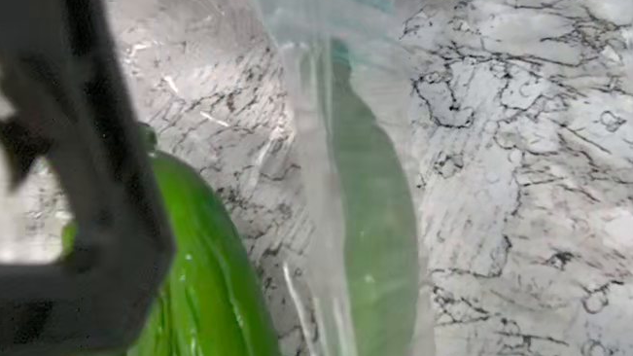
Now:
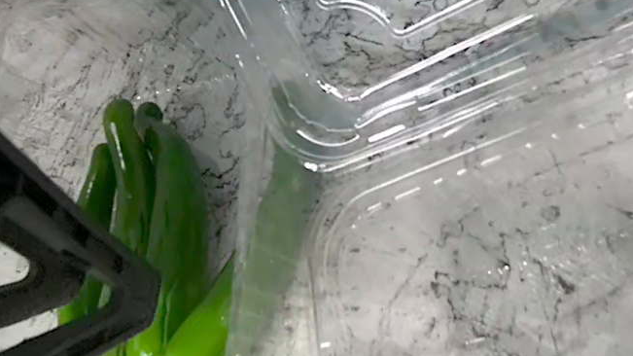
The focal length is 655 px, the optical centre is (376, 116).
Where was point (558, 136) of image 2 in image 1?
out of view
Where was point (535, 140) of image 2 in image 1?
out of view
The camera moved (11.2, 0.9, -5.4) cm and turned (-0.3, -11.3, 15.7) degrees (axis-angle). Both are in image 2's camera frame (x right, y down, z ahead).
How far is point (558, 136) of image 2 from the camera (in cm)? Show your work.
Match in image 1: out of view, so can't triangulate
Estimated depth ≈ 20.3 cm
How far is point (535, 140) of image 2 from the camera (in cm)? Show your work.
Match in image 1: out of view, so can't triangulate
Estimated depth ≈ 20.6 cm
